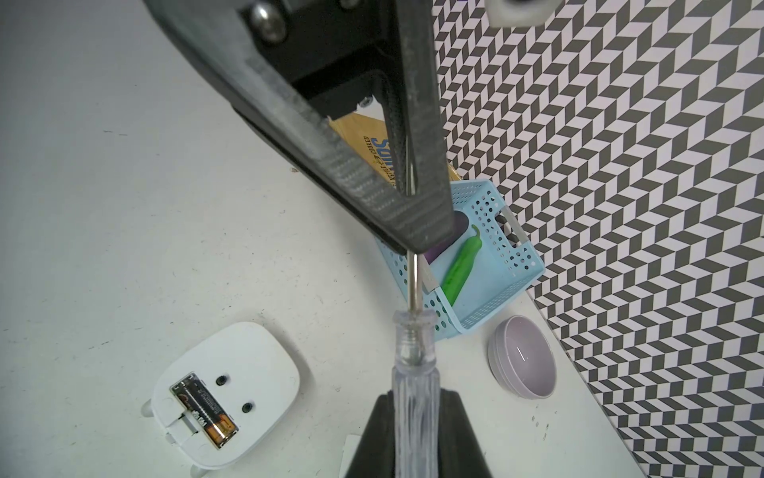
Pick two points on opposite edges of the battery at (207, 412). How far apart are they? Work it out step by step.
Actual size ≈ 6.1 cm
Edges: (181, 379), (229, 440)
Apparent size = √((229 − 181)² + (440 − 379)²) = 78 px
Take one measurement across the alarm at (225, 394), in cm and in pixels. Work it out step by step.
Actual size ≈ 9.5 cm
Edges: (188, 351), (263, 437)
Apparent size = √((263 − 188)² + (437 − 351)²) = 114 px
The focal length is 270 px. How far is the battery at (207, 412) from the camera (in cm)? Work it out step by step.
Distance = focal length × actual size ÷ apparent size = 270 × 6.1 ÷ 78 = 21.1 cm
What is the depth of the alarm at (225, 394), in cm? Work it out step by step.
Distance = focal length × actual size ÷ apparent size = 270 × 9.5 ÷ 114 = 22.5 cm
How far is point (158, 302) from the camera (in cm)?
25.1
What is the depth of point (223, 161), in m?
0.356
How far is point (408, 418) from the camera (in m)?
0.069
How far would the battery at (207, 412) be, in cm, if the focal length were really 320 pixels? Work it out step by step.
Distance = focal length × actual size ÷ apparent size = 320 × 6.1 ÷ 78 = 25.0 cm
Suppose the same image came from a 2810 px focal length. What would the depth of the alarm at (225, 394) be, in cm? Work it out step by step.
Distance = focal length × actual size ÷ apparent size = 2810 × 9.5 ÷ 114 = 234.2 cm
